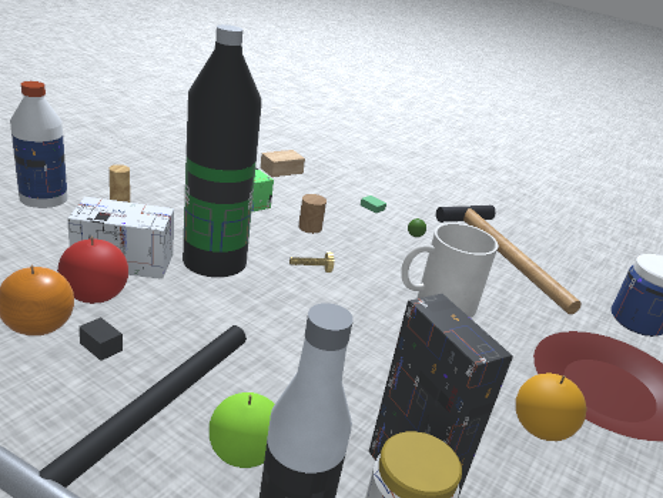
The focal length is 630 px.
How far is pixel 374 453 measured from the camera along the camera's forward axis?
2.008ft

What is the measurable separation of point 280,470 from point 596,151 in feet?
4.712

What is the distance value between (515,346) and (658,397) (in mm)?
178

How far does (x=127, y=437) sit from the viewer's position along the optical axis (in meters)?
0.583

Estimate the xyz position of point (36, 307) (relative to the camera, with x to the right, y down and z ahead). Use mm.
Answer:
(-306, 61, 661)

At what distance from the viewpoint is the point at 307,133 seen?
4.620ft

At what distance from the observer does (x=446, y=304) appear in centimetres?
53.6

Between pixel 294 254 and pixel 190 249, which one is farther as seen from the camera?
pixel 294 254

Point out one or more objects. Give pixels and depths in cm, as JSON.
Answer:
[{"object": "plate", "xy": [620, 385], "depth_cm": 77.3}, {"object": "bottle", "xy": [220, 160], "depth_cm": 77.3}, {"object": "hammer", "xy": [511, 253], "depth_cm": 100.9}, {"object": "box", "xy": [441, 380], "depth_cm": 50.7}]

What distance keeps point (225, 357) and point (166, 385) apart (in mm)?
90

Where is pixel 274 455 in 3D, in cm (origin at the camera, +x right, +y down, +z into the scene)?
(-4.1, 14.9, 45.1)

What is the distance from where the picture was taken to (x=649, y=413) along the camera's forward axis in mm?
735

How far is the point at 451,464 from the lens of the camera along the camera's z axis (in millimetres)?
484

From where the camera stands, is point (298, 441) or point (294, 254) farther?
point (294, 254)

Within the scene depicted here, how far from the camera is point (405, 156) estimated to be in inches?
54.32

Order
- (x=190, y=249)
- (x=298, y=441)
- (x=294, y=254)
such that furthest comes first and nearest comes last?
(x=294, y=254), (x=190, y=249), (x=298, y=441)

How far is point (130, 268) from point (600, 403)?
60.5 cm

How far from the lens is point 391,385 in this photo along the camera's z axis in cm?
57.1
